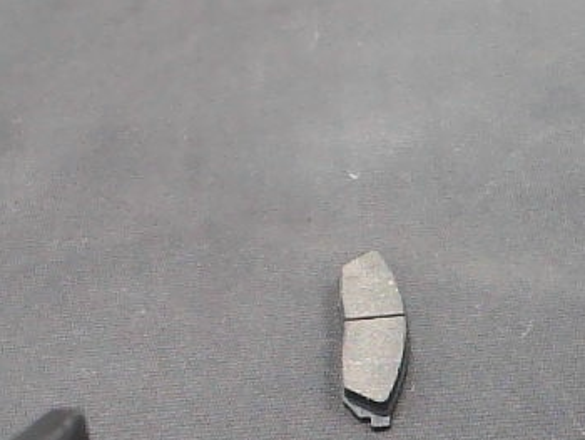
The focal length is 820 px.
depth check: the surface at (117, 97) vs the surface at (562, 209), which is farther surface at (117, 97)
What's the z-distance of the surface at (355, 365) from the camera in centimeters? 41.2
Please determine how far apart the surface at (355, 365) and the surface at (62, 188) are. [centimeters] 25.4
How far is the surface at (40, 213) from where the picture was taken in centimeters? 54.5
